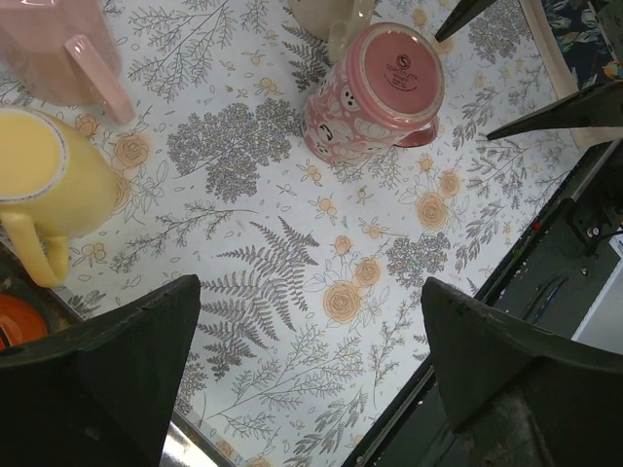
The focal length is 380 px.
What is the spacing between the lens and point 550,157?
19.44 inches

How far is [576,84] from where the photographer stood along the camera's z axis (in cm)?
48.2

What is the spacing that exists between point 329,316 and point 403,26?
0.852ft

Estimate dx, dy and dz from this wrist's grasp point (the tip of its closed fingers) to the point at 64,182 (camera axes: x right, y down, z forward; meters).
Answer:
(-0.144, -0.051, 0.072)

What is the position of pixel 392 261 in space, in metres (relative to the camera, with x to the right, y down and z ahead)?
(0.085, 0.026, 0.403)

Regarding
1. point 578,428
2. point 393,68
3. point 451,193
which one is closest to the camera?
point 578,428

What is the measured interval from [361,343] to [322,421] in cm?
8.3

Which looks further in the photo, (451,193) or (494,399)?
(451,193)

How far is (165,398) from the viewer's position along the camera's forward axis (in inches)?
4.54

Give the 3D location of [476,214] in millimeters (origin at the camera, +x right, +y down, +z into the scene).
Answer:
(193, -27, 445)

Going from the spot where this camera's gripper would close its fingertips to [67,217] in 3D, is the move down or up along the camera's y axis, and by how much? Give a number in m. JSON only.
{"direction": "up", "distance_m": 0.032}

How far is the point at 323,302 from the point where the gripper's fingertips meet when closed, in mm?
229

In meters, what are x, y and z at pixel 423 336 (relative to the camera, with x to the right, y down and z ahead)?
(0.120, 0.107, 0.408)

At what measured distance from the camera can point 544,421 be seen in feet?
0.229

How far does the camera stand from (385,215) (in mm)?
404

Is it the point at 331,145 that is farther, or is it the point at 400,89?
the point at 331,145

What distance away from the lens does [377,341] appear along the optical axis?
0.389 metres

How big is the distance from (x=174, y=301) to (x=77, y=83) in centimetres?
24.6

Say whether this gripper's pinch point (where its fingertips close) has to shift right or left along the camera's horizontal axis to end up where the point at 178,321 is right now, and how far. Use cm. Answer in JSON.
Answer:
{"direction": "left", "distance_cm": 4.3}

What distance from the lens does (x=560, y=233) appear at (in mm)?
485

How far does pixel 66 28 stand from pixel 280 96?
187 millimetres

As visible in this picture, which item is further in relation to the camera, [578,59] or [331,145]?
[578,59]

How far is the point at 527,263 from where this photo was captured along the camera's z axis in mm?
465

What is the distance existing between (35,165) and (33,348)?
18.2 cm

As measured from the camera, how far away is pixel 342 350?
376 millimetres

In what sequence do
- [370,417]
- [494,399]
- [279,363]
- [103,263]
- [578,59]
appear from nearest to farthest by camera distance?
1. [494,399]
2. [103,263]
3. [279,363]
4. [370,417]
5. [578,59]

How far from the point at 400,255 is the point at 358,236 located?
0.173 ft
